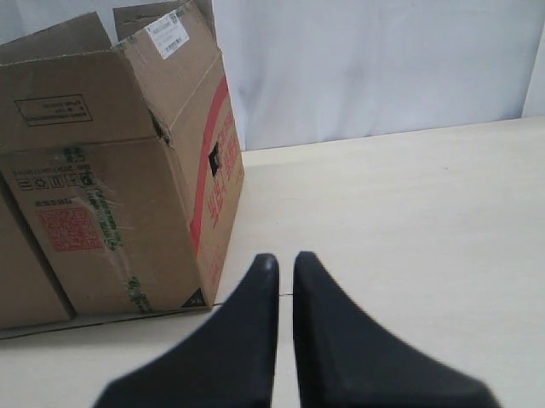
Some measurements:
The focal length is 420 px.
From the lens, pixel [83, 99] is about 27.9 cm away.
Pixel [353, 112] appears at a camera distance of 66.2 cm.
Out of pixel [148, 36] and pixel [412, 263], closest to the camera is pixel [148, 36].
